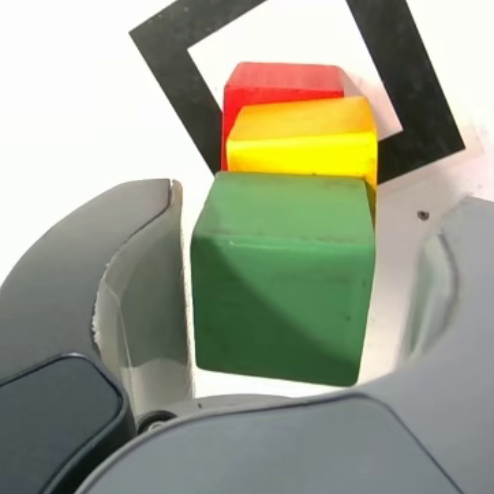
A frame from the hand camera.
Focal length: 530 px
Scanning the photo bottom row first and moving up, which gets encountered later, the yellow cube near [307, 138] or the green cube near [283, 244]? the yellow cube
If a depth map placed the matte red cube near [258, 83] at the distance where the green cube near [283, 244] really is, would the mapped distance for the matte red cube near [258, 83] be too low or too high? too low
